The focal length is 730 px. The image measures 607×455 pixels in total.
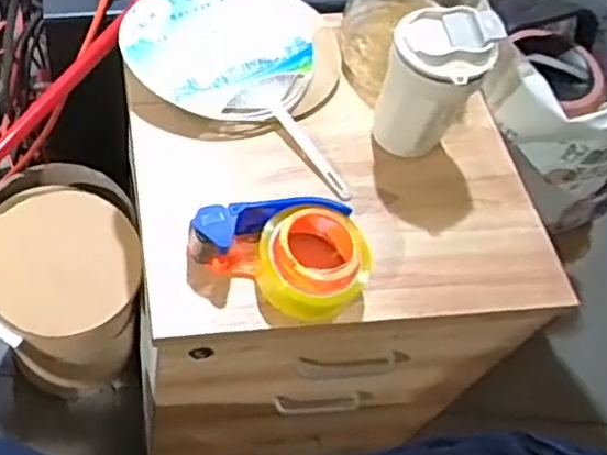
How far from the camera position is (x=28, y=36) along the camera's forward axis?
1113 millimetres

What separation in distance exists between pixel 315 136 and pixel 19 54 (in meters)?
0.602

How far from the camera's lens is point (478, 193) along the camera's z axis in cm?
80.6

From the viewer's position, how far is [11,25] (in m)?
1.145

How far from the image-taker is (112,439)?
1.130 m

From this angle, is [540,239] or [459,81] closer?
[459,81]

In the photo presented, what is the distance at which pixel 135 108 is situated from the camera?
2.533 ft

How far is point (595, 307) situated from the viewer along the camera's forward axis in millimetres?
1508

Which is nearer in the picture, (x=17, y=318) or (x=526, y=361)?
(x=17, y=318)

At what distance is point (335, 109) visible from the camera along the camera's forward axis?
835 millimetres

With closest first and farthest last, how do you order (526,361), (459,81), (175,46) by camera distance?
(459,81) → (175,46) → (526,361)

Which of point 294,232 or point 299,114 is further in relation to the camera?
point 299,114

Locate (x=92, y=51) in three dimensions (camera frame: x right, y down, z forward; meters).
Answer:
(-0.251, -0.212, 0.830)

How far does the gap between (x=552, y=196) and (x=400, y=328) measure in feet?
0.918

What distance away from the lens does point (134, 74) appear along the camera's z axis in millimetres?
759

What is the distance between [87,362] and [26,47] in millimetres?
522

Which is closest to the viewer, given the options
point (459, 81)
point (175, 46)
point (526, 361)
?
point (459, 81)

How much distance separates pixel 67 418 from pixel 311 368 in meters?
0.510

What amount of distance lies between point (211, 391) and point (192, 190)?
9.87 inches

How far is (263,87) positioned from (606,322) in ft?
3.198

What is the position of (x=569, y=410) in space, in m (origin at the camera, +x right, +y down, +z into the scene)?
(0.411, 0.291, 1.344)

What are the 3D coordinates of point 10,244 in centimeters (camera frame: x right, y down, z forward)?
(-36.4, 2.4, 85.7)

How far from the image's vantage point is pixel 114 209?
90.1cm
